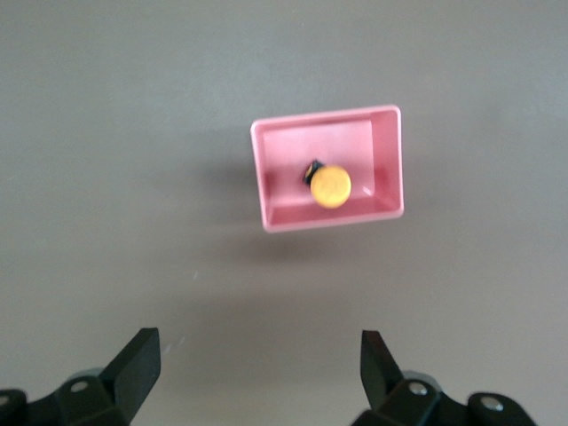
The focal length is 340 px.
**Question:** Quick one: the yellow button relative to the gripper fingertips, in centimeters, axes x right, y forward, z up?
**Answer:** [5.3, 16.6, 8.7]

